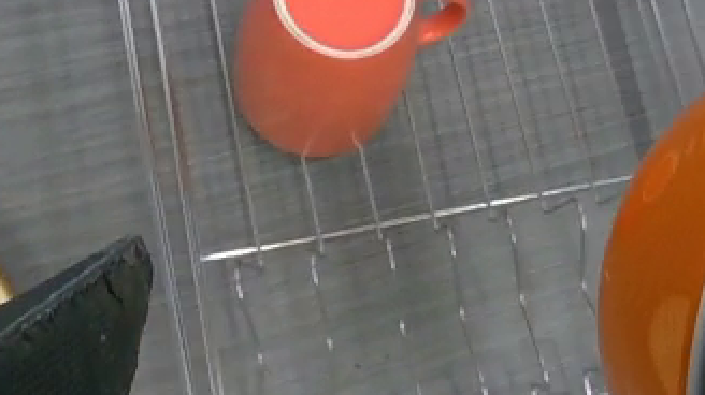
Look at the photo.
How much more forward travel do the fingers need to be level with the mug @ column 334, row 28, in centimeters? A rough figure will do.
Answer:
17 cm
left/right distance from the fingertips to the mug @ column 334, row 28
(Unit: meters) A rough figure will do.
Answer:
Left by 0.03 m
